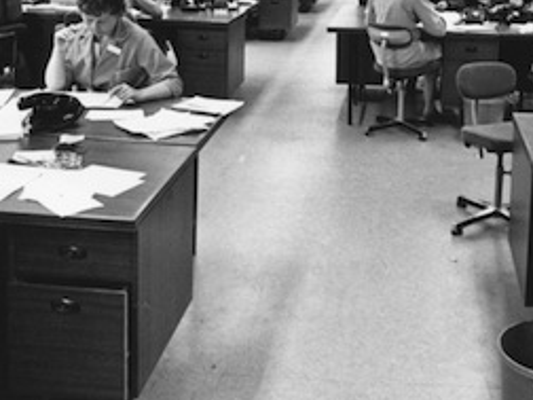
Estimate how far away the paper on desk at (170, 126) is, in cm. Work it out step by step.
Endpoints: (113, 122), (216, 120)
Real size ~ 39.4 cm
Size in the image = sqrt((216 - 113)**2 + (122 - 120)**2) = 103 px
Focal length ~ 920 px
Depth = focal length * real size / size in the image = 920 * 39.4 / 103 = 351.9 cm
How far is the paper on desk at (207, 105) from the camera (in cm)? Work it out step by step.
Endpoints: (171, 103), (239, 109)
Real size ~ 28.1 cm
Size in the image = sqrt((239 - 171)**2 + (109 - 103)**2) = 68 px
Depth = focal length * real size / size in the image = 920 * 28.1 / 68 = 380.2 cm
